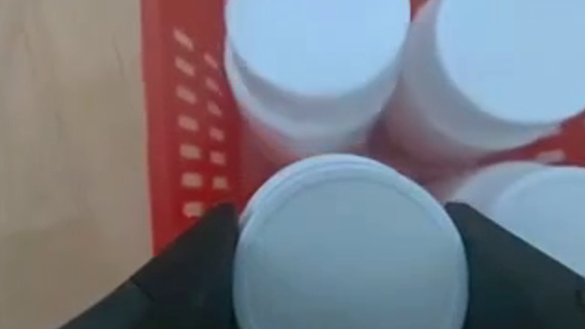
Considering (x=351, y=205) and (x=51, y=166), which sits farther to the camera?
(x=51, y=166)

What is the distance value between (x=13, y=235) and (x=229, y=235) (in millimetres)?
118

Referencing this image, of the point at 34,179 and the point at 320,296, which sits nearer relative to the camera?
the point at 320,296

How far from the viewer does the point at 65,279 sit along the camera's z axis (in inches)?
7.14

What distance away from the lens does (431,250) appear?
89 millimetres

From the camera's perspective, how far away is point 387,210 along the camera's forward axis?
0.090 meters

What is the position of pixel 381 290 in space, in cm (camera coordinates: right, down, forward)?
(1.3, 1.8, 8.9)

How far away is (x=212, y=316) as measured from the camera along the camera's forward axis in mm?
80

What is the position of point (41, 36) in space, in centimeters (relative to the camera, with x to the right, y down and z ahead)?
(-8.0, -4.1, 18.8)

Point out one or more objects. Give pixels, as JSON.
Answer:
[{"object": "red basket", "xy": [186, 58]}]

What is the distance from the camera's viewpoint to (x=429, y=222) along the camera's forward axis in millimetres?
89

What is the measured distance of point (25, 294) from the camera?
0.181 metres

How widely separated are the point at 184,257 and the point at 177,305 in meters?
0.014

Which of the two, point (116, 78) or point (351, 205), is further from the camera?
point (116, 78)

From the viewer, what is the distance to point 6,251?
0.597 feet

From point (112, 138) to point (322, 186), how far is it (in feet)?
0.367

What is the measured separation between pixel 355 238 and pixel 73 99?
128 millimetres

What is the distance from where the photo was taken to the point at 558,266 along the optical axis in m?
0.080
